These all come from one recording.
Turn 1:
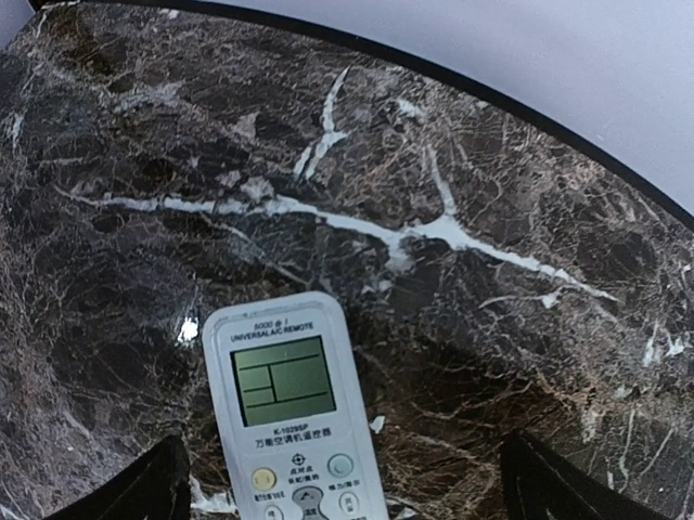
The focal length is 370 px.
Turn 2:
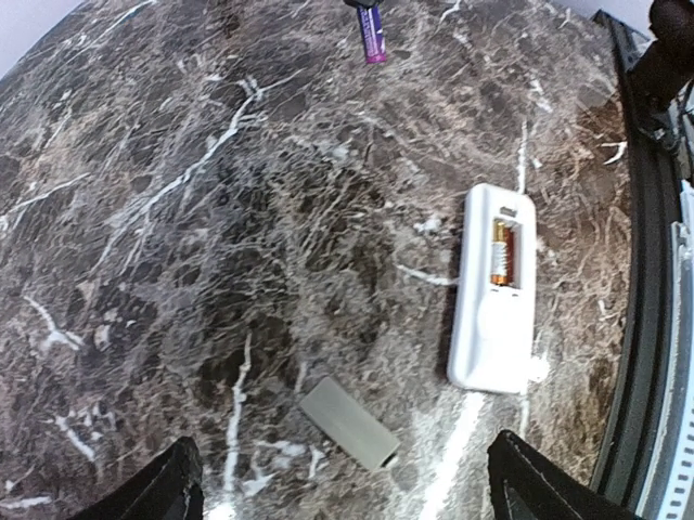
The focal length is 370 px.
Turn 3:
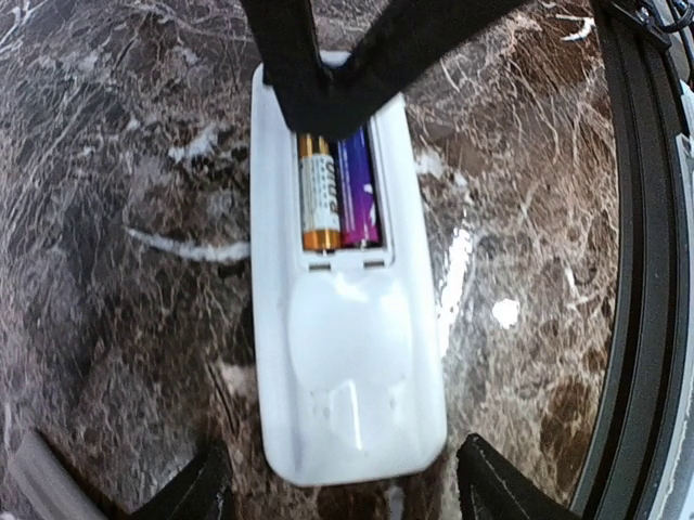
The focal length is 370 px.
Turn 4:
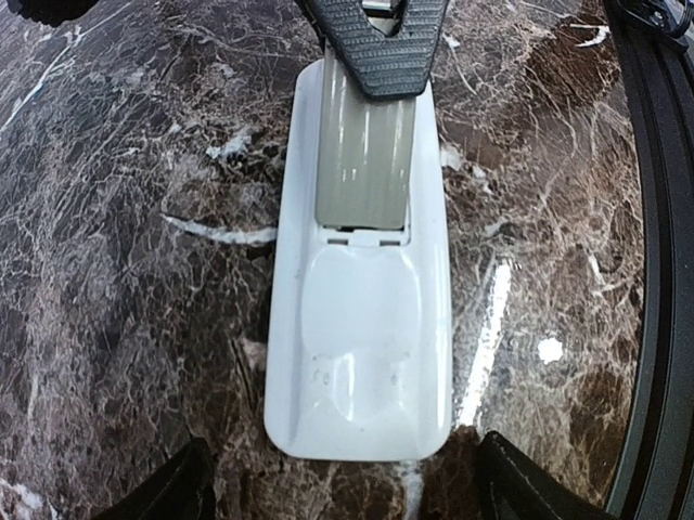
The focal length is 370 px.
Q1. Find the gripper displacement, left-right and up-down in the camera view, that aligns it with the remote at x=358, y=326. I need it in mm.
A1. It needs 2 mm to the right and 37 mm up.

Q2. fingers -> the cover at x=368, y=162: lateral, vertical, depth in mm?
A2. Shift 5 mm to the right, 73 mm up and 28 mm forward.

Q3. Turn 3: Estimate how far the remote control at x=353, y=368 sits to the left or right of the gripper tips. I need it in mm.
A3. Should be 1 mm to the right.

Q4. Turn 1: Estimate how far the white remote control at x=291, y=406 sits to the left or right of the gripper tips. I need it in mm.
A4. Best guess: 18 mm to the left.

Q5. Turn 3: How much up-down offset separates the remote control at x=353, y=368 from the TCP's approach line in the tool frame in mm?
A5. Moving 28 mm up aligns it.

